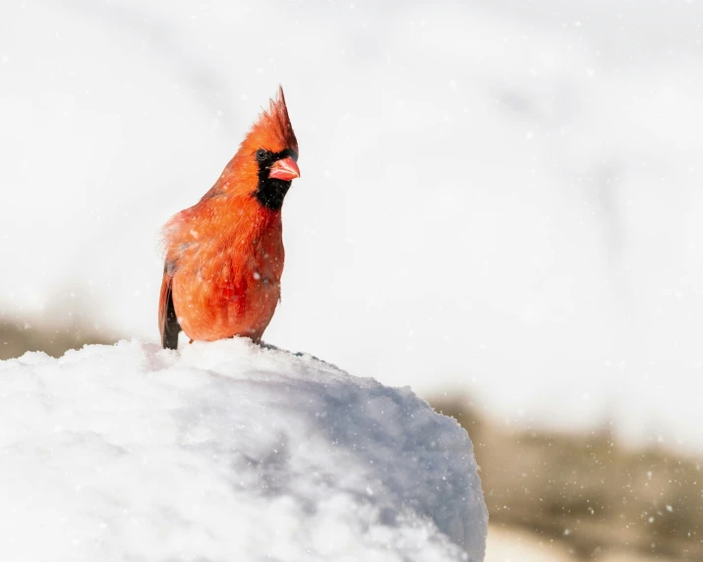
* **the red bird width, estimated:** 6.4 cm
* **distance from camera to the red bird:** 61.8 cm
